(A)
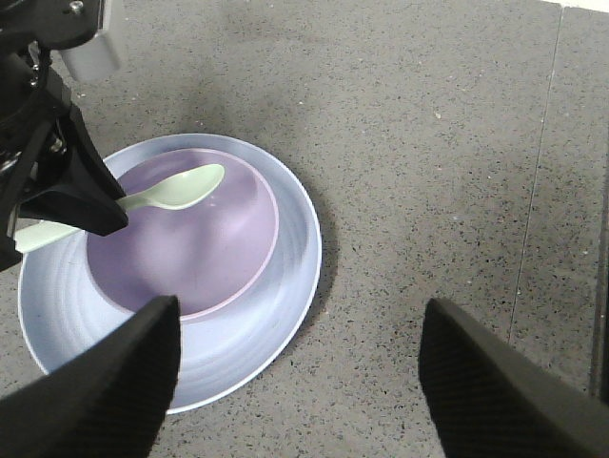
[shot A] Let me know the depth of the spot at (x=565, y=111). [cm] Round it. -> 43 centimetres or so.
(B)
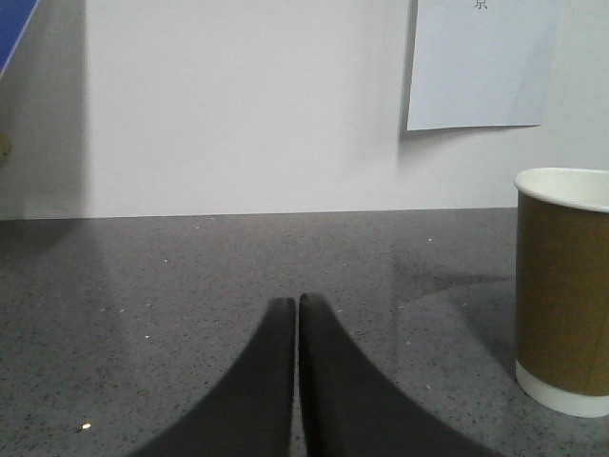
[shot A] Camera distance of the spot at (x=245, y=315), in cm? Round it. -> The spot at (x=245, y=315) sits about 35 centimetres away.
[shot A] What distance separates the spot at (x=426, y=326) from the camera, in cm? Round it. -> About 11 centimetres.
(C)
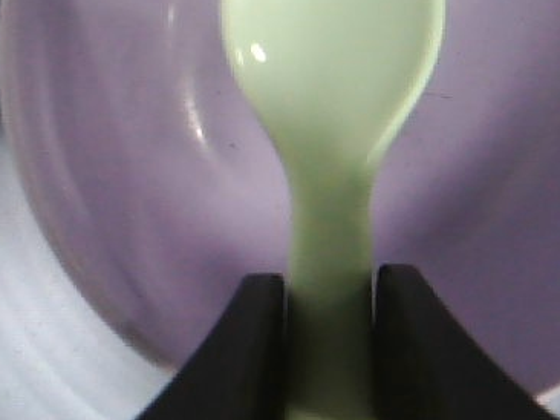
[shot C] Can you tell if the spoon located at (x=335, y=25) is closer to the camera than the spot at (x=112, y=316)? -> Yes.
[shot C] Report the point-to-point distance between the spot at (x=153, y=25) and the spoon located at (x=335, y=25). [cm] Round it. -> Roughly 6 centimetres in a straight line.
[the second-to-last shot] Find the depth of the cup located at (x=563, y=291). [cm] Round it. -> It's roughly 27 centimetres from the lens.
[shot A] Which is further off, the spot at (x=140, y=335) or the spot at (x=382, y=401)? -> The spot at (x=382, y=401) is deeper.
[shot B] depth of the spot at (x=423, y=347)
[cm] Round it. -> Around 34 centimetres.
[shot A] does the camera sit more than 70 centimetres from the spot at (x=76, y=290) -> No.
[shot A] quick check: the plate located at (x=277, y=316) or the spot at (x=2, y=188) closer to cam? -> The spot at (x=2, y=188), by the look of it.
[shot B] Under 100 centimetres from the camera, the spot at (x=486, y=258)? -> Yes.
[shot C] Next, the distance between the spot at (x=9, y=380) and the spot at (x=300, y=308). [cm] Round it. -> Looks like 9 centimetres.
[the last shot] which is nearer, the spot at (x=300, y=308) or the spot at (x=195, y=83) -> The spot at (x=300, y=308).
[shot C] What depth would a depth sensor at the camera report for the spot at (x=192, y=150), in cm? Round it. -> 17 centimetres from the camera.
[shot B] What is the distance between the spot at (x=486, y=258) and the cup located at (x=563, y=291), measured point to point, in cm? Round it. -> Looks like 23 centimetres.
